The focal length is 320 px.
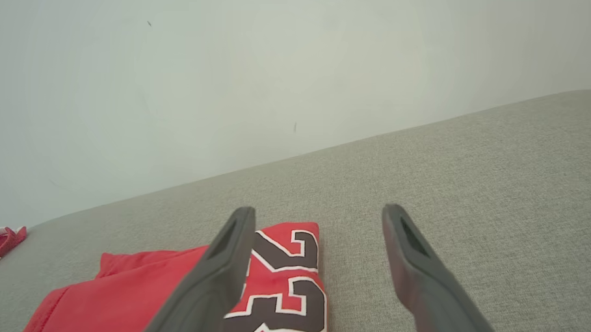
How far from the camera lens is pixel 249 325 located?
171mm

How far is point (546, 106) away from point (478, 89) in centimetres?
20.1

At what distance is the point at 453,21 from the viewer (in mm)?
529

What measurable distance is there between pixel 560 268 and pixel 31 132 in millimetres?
934

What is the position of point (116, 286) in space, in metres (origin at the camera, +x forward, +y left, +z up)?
(0.249, 0.139, -0.094)

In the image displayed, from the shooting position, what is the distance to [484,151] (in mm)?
310

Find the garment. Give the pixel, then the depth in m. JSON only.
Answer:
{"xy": [109, 331], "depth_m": 0.206}

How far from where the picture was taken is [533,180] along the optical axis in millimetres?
245

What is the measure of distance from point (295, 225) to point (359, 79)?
41.6cm

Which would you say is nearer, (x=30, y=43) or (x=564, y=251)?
(x=564, y=251)

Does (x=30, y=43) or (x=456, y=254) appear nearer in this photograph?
(x=456, y=254)

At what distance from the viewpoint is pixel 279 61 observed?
23.68 inches

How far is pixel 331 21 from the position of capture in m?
0.56

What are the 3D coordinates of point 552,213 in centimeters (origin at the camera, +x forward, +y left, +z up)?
(20.7, -18.8, -3.3)

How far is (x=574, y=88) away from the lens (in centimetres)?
52.9

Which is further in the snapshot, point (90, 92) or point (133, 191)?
point (133, 191)

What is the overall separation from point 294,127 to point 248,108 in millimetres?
97

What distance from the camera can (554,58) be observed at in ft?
1.70
